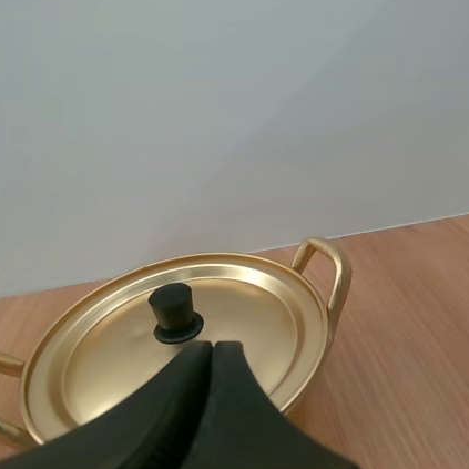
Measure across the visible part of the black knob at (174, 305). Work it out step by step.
Real span ~ 3.1 cm
Edges: (171, 284), (181, 341)
Span in pixels = sqrt((181 - 171)**2 + (341 - 284)**2) = 58 px
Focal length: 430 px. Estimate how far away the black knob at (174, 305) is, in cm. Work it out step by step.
Distance = focal length * real span / span in pixels = 430 * 3.1 / 58 = 23.0 cm
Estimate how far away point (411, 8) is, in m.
0.35
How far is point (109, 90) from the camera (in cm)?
35.6
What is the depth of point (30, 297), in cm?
43.2
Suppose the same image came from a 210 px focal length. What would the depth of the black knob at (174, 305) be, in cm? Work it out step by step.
Distance = focal length * real span / span in pixels = 210 * 3.1 / 58 = 11.2 cm
